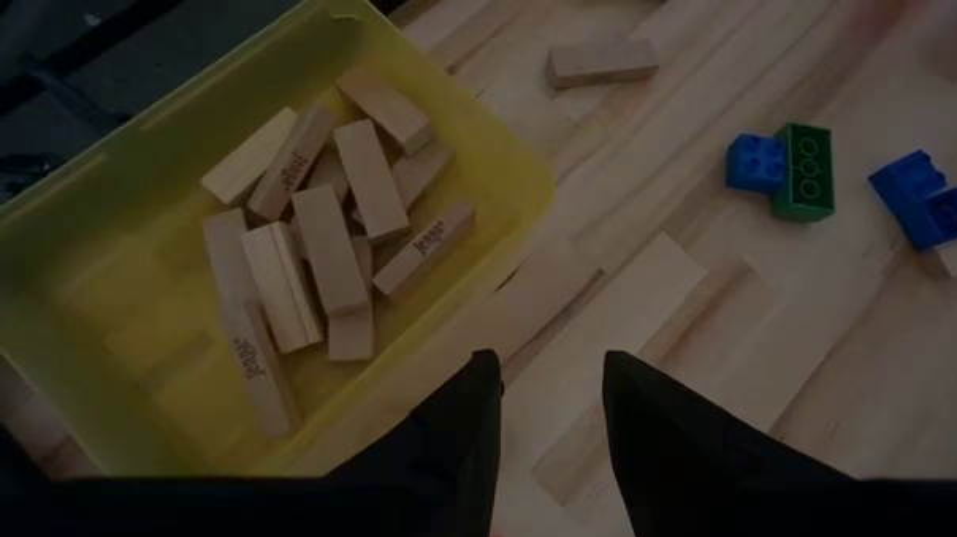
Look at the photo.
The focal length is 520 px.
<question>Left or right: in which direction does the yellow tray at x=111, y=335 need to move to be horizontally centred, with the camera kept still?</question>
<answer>right</answer>
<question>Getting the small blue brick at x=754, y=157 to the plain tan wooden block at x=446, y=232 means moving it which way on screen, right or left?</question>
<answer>left</answer>
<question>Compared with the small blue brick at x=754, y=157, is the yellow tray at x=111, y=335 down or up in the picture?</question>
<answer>down</answer>
